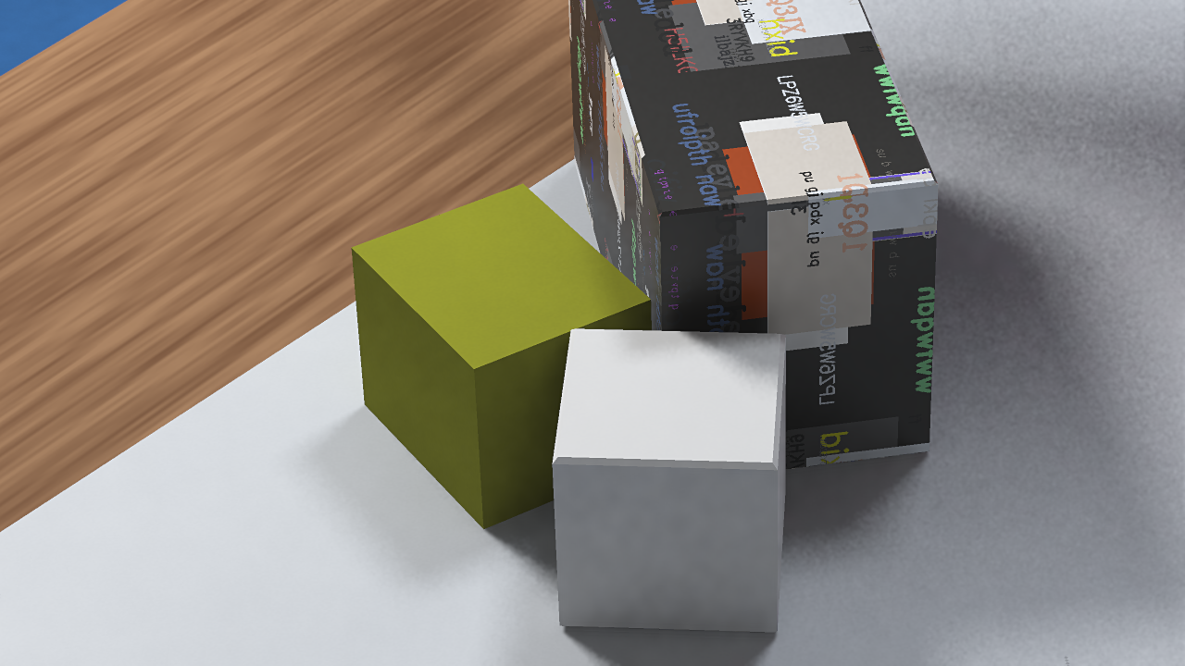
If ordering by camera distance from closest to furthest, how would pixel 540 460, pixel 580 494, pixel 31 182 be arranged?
pixel 580 494
pixel 540 460
pixel 31 182

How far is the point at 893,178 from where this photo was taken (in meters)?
0.816

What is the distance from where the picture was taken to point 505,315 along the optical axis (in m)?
0.831

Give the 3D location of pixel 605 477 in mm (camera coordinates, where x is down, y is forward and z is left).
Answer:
(31, 787, -3)

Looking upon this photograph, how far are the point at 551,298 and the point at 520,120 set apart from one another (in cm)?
15.6

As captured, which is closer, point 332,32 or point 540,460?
point 540,460

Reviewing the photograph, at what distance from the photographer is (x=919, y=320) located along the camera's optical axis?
0.836m

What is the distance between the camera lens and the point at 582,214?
943mm

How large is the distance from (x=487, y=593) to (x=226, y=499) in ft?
0.233

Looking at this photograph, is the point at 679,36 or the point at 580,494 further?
the point at 679,36

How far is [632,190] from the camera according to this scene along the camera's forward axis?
848mm

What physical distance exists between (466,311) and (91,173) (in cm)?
17.5

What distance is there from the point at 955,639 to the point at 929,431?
2.58 inches

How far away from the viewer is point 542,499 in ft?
2.782

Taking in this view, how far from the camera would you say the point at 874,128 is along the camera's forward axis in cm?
83.2

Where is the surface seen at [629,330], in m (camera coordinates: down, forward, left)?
(-0.001, 0.822, -0.008)

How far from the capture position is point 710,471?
0.784 m
